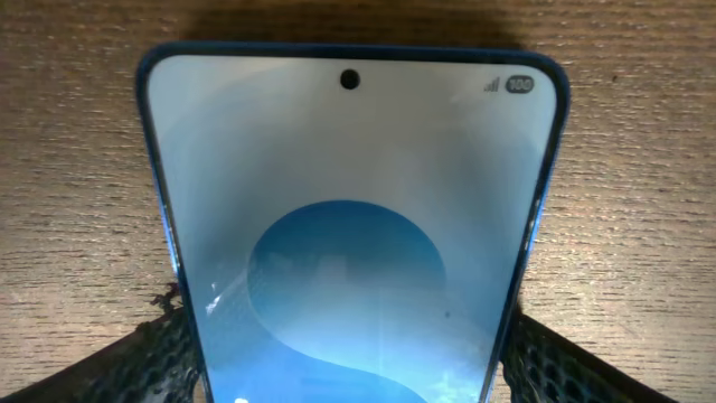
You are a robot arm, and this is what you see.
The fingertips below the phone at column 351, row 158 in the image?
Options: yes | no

yes

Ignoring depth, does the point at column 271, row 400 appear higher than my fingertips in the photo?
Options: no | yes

no

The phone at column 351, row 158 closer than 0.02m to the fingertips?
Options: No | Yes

No

